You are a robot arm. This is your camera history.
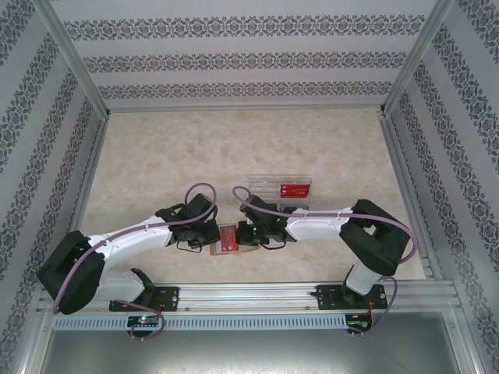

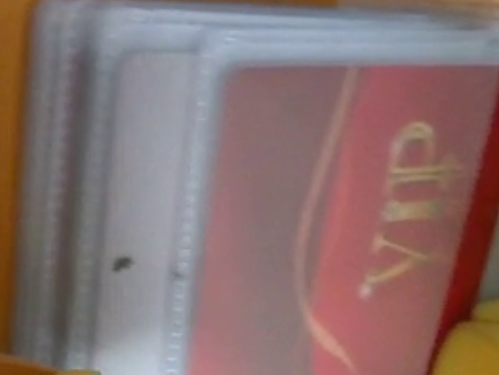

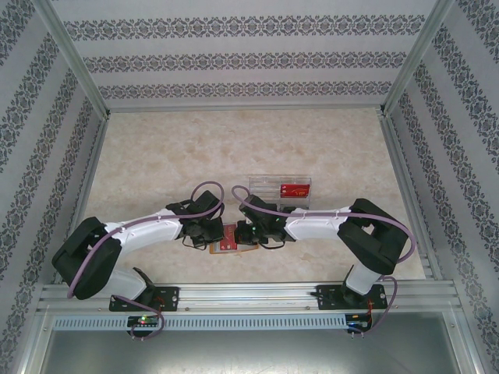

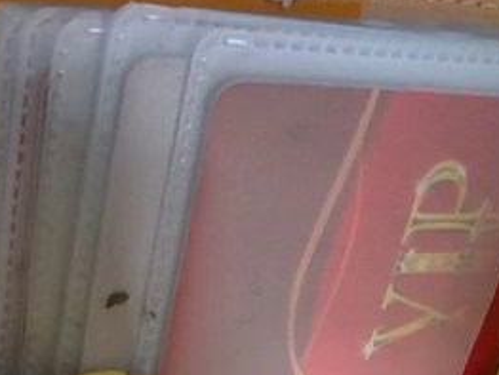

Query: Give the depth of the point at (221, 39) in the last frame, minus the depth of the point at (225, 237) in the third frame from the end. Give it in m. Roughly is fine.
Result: -0.03 m
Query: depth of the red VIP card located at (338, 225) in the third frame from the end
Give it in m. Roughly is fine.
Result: 0.12 m
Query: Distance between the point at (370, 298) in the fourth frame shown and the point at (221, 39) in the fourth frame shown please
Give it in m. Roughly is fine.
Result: 0.04 m
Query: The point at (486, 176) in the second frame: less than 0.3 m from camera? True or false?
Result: true
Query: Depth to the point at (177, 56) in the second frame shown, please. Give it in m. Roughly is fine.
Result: 0.09 m
